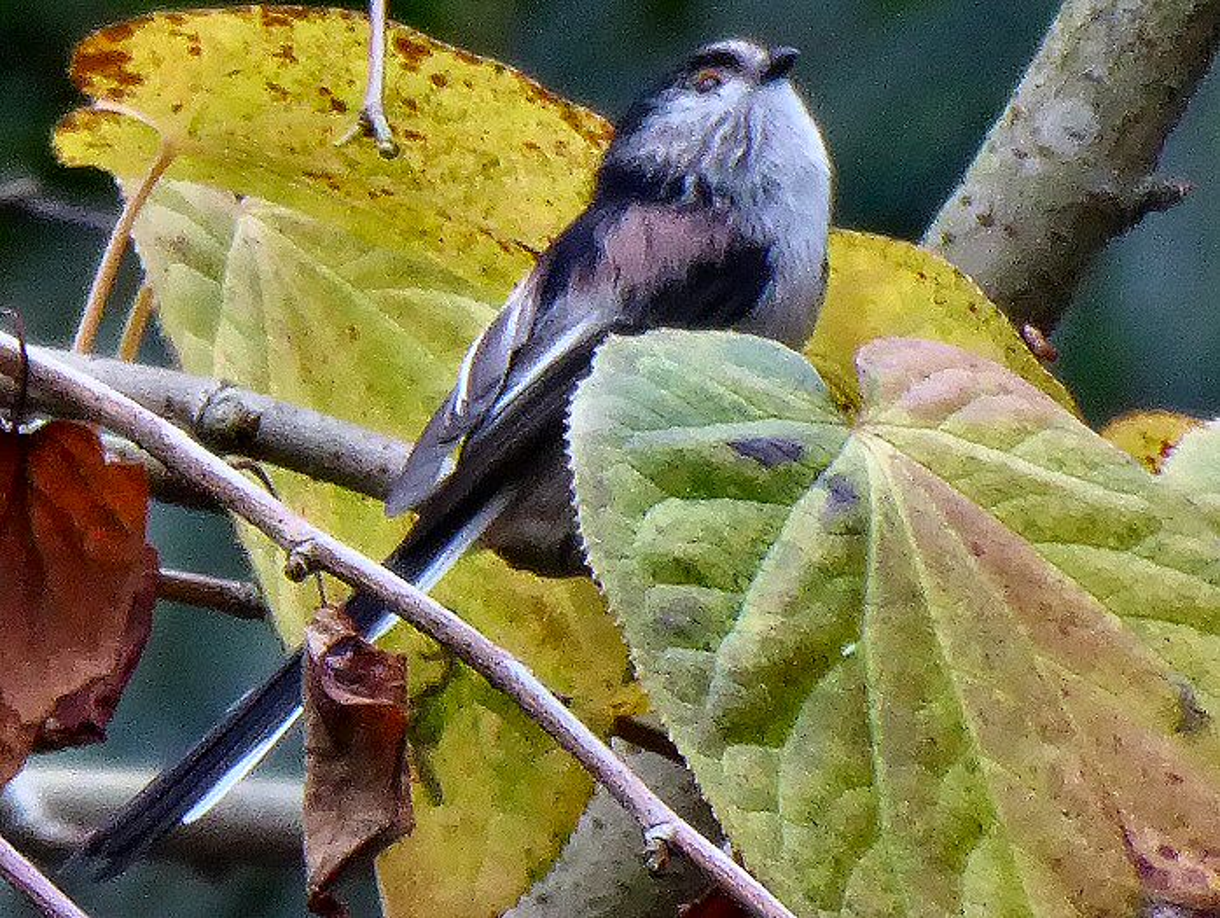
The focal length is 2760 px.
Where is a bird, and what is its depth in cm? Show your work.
Position in the image: (507, 403)
Opposite edges: (102, 878), (801, 95)
Apparent size = sqrt((801 - 102)^2 + (878 - 95)^2) = 1050 px
True size: about 15.7 cm
Distance = focal length * true size / apparent size = 2760 * 15.7 / 1050 = 41.3 cm
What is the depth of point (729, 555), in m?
0.306
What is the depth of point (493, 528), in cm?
40.0
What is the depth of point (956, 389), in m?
0.327
